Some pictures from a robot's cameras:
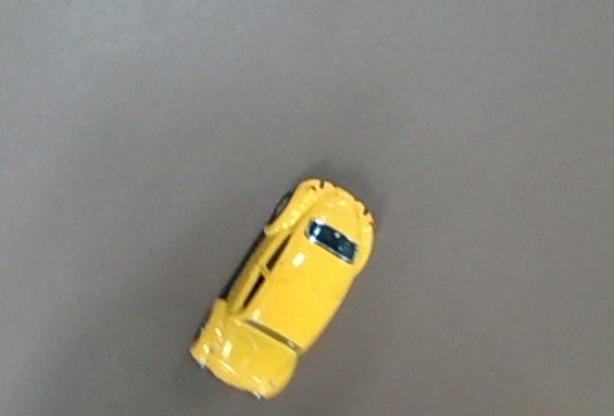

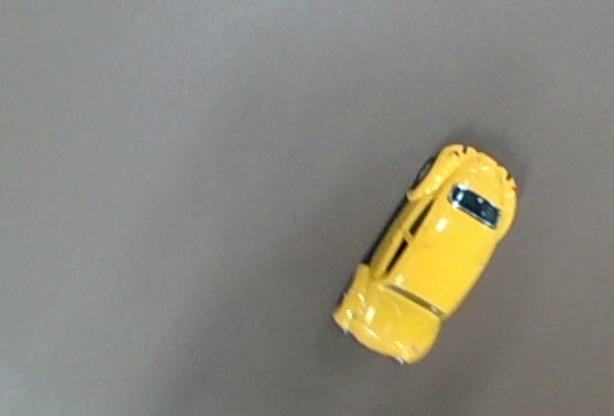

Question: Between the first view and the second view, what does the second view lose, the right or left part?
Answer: right

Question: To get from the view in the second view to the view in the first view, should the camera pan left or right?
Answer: right

